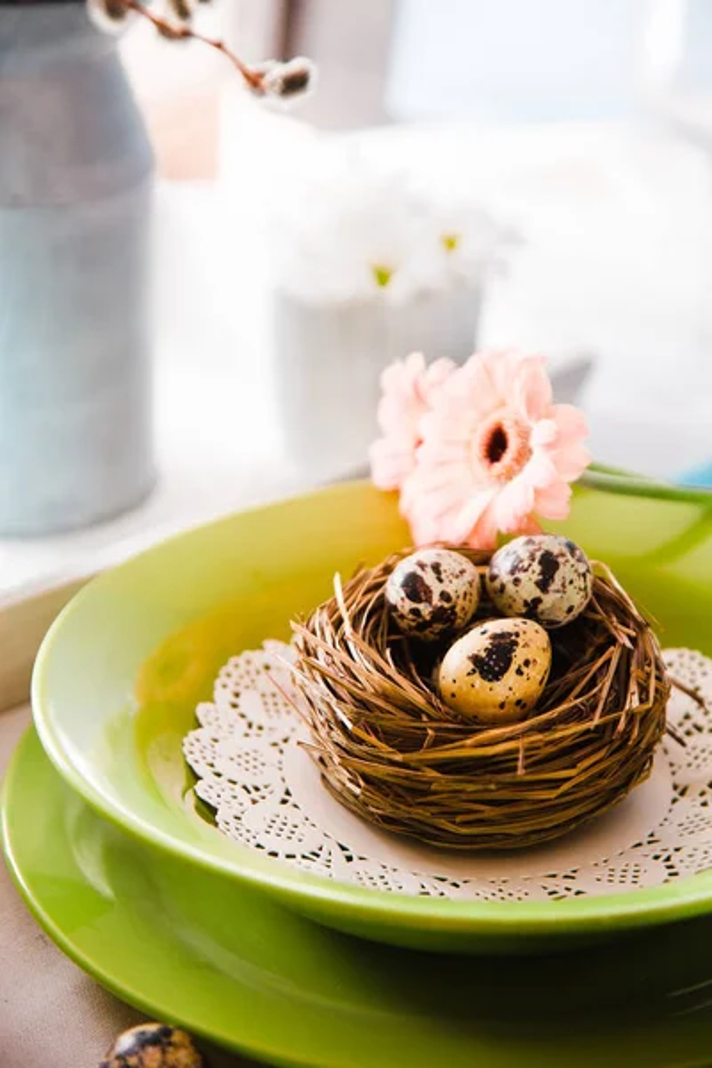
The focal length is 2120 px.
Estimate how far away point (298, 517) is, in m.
0.677
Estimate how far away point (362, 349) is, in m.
0.805
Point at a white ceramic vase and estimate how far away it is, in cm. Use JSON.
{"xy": [355, 367], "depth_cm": 81.0}
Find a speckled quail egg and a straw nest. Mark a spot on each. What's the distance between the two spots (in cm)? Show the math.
Speckled quail egg: pixel (497, 670), depth ~ 54.5 cm
Straw nest: pixel (458, 753), depth ~ 53.7 cm
Difference in the image plane ~ 2.3 cm
Depth difference = 54.5 - 53.7 = 0.8 cm
Straight-line distance = sqrt(difference in the image plane**2 + depth difference**2) = sqrt(2.3**2 + 0.8**2) = 2.4 cm
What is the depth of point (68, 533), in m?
0.780
